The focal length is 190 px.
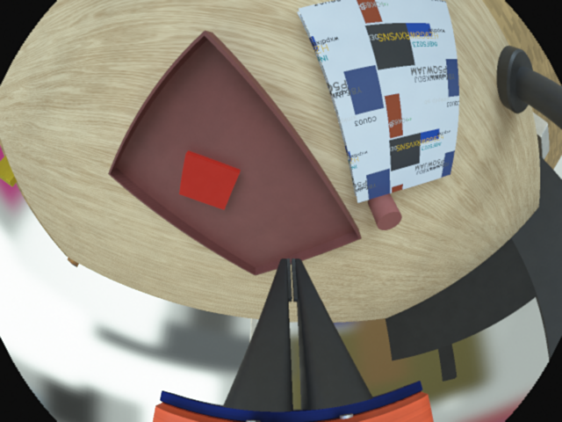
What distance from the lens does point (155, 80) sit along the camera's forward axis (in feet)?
0.377

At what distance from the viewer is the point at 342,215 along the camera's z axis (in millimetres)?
234

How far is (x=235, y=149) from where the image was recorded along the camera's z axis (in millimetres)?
169

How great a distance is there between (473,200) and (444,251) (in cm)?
17.7

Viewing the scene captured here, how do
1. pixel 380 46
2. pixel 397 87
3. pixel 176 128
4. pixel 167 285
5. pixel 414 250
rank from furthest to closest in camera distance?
1. pixel 167 285
2. pixel 414 250
3. pixel 176 128
4. pixel 397 87
5. pixel 380 46

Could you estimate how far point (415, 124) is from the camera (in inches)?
5.22

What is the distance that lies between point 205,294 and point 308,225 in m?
0.396

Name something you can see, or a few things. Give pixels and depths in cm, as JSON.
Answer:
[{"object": "book", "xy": [389, 88], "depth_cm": 11.4}, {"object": "cylinder", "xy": [385, 212], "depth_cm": 18.5}, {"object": "tile", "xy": [207, 180], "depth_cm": 18.7}, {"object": "tray", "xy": [241, 138], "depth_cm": 16.1}]

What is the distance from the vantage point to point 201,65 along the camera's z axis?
0.363 ft

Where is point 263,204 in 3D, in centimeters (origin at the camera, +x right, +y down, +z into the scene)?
(-2.0, -0.8, 22.1)

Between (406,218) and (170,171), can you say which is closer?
(170,171)

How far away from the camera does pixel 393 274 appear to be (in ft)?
1.285

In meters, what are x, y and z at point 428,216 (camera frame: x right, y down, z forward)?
(0.234, 0.009, 0.242)

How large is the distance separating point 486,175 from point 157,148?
458 mm

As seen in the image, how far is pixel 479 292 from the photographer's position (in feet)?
1.370

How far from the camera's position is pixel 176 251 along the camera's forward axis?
31.0 centimetres

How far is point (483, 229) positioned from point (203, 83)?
59.9 centimetres

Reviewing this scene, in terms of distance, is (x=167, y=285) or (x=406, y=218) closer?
(x=406, y=218)
